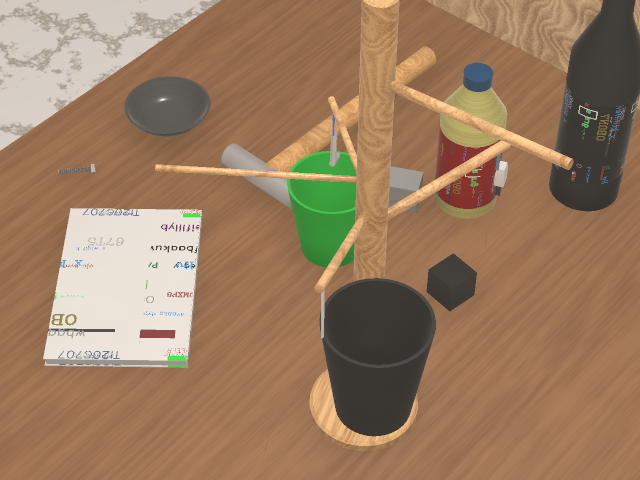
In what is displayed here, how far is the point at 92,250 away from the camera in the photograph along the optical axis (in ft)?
4.969

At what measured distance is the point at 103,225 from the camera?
5.050 ft

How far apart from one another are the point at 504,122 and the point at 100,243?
0.437 metres

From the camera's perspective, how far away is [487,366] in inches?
56.14

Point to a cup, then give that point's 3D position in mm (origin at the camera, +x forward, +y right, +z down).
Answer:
(323, 196), at (1529, 4, -46)

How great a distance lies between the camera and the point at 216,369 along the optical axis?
1.422 meters

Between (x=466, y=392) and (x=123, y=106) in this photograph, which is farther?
(x=123, y=106)

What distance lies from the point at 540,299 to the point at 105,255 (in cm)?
45.1

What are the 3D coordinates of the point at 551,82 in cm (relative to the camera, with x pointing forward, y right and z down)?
(171.6, 27.3, -18.6)

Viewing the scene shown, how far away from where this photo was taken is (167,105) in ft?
5.512

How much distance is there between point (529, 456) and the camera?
135.4cm

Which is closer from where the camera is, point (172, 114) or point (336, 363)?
point (336, 363)

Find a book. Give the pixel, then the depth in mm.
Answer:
[125,289], 1478 mm

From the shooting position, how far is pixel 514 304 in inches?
58.29

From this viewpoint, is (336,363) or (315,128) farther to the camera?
(315,128)

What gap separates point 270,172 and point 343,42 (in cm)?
63.4

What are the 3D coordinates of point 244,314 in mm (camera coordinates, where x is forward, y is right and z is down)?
(1470, -76, 75)

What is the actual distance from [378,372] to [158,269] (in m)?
0.444

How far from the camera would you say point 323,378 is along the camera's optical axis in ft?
4.585
